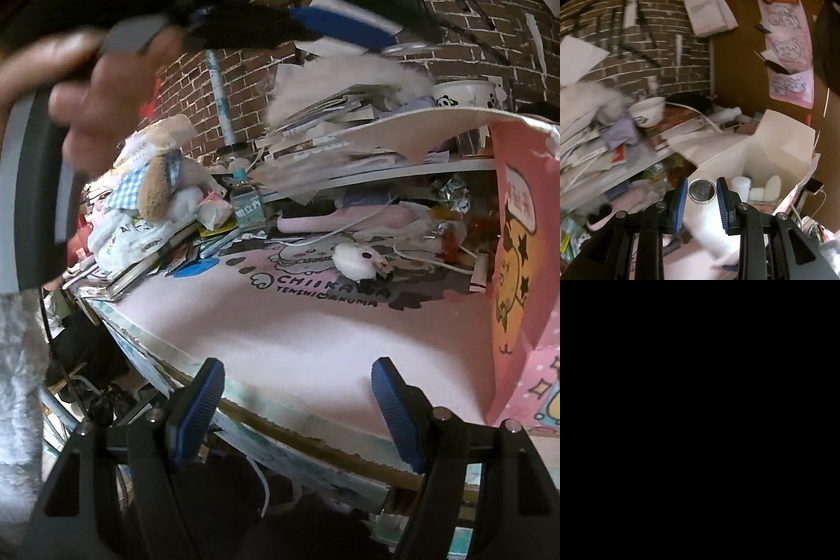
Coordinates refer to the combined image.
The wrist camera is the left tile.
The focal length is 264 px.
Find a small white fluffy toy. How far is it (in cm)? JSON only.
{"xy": [358, 260], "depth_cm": 22.5}
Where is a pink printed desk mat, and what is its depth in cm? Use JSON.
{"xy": [300, 340], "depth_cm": 19.8}
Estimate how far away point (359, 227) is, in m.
0.337
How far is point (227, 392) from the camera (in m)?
0.170
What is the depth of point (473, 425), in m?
0.068
